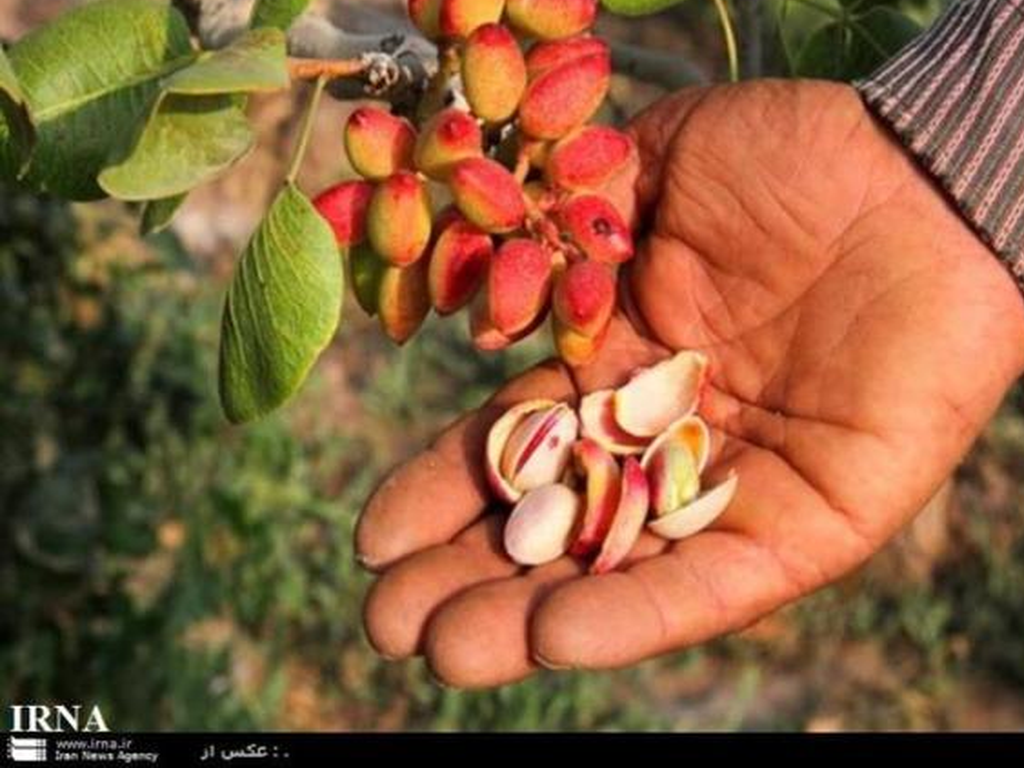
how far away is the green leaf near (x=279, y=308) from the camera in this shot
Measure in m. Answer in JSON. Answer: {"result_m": 0.610}
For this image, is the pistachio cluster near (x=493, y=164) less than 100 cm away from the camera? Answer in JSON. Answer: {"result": true}
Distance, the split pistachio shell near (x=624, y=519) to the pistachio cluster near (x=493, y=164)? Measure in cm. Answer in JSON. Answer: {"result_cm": 9.4}
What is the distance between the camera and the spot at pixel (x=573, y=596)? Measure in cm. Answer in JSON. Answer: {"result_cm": 66.2}
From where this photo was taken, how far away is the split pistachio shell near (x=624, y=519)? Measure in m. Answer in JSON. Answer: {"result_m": 0.690}
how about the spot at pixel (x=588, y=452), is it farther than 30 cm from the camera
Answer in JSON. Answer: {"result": true}
